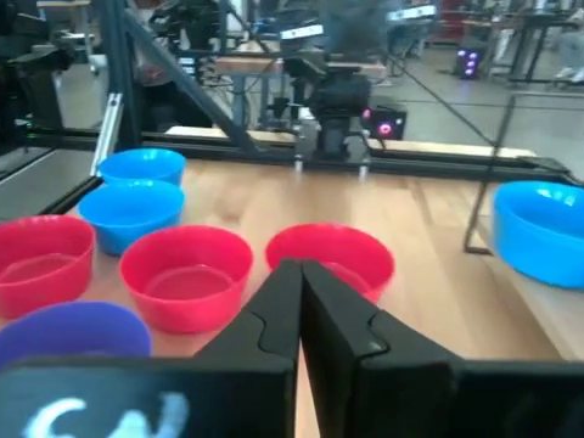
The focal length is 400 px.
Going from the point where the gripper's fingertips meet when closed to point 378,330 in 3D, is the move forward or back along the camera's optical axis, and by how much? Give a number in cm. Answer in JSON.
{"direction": "back", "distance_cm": 3.8}

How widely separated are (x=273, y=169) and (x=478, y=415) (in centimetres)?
54.8

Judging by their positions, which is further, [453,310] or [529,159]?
[529,159]

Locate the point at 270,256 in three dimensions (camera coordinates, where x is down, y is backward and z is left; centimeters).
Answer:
(3.2, -34.5, 1.9)

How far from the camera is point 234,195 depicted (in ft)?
1.656

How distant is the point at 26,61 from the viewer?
1.823 feet

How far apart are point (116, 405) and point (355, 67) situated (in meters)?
0.520

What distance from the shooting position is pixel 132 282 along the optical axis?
1.040 ft

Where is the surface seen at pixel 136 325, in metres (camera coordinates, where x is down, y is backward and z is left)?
(0.070, -0.256, 0.102)

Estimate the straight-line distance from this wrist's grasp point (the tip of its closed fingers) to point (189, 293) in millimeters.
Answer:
251

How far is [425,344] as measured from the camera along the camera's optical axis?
6.7 centimetres

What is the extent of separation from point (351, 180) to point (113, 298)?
0.342m

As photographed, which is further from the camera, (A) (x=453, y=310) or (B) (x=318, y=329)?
(A) (x=453, y=310)

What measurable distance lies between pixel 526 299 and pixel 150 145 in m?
0.516

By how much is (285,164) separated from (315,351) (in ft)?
1.686

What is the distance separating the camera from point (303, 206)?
0.487 metres

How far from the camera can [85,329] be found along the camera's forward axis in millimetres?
265

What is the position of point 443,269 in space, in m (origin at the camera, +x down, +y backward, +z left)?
(0.047, -0.394, -0.141)

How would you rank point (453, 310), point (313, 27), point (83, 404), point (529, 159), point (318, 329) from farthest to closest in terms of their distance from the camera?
point (529, 159) → point (313, 27) → point (453, 310) → point (318, 329) → point (83, 404)

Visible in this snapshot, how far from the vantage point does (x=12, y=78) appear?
53.1cm

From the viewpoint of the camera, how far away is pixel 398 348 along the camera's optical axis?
0.065 meters

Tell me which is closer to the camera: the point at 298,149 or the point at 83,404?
the point at 83,404

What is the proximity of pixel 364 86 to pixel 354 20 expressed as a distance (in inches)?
3.66

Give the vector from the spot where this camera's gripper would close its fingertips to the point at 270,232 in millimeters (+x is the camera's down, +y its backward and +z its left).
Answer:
(-4, -325, 23)

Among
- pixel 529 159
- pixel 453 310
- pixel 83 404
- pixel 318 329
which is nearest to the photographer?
pixel 83 404

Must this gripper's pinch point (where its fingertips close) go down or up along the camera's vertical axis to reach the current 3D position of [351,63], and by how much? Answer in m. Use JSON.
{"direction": "up", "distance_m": 0.206}

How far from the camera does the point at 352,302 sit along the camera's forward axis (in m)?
0.083
